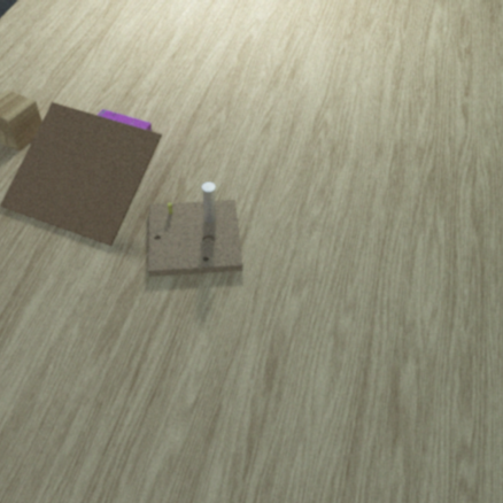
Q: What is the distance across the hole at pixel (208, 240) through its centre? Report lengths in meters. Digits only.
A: 0.013
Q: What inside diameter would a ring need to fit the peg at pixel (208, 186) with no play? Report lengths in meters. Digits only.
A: 0.012
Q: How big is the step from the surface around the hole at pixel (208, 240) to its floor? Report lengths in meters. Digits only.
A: 0.004
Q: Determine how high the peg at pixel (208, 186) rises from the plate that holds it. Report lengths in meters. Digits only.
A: 0.042
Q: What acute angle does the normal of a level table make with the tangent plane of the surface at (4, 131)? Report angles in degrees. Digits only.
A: 0
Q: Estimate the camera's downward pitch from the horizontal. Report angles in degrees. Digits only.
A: 49
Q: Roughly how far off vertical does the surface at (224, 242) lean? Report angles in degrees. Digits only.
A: 90
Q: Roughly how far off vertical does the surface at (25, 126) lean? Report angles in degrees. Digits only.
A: 0
